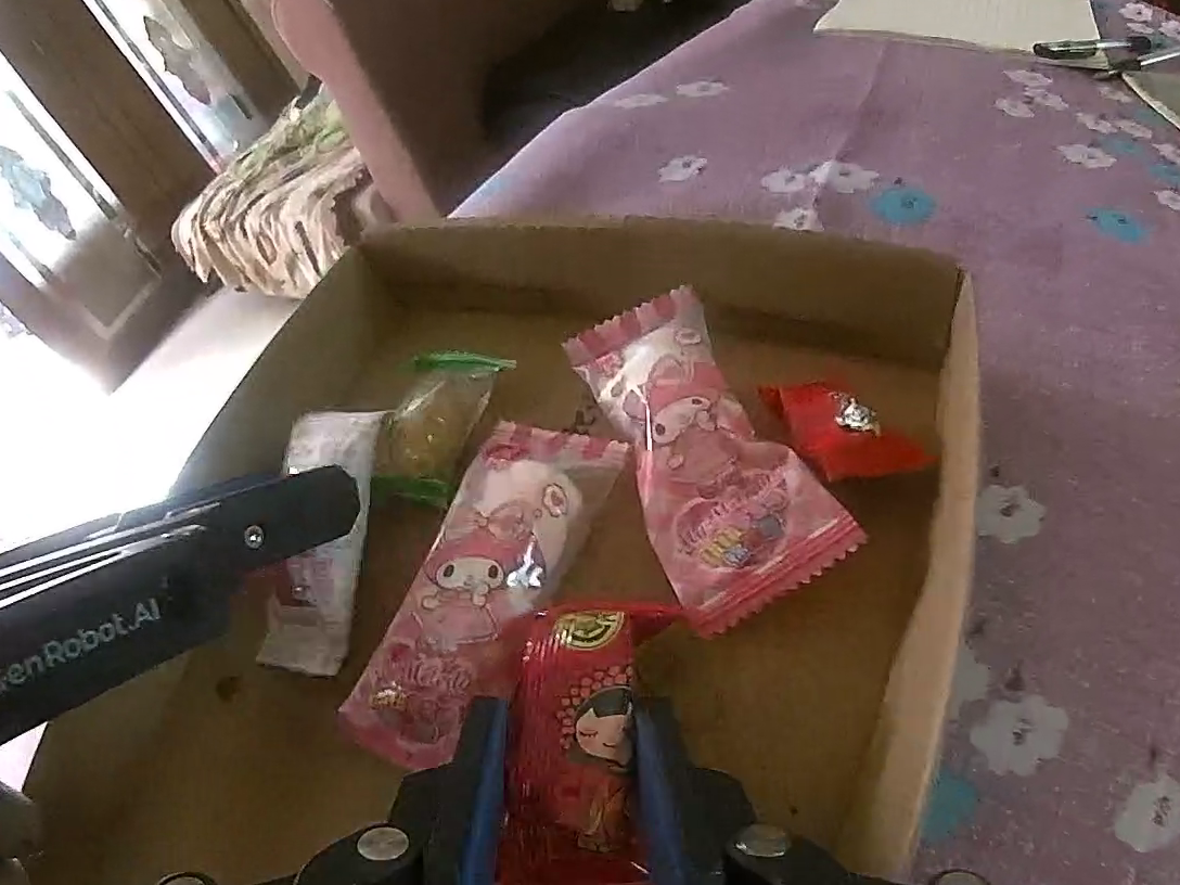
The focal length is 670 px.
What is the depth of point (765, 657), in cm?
13.5
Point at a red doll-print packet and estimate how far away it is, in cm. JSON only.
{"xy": [515, 527], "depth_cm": 15.1}
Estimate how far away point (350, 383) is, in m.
0.23
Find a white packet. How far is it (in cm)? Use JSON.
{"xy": [316, 606], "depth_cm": 16.8}
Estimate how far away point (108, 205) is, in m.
2.01
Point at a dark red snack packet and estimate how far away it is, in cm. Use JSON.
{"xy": [569, 841], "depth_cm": 10.9}
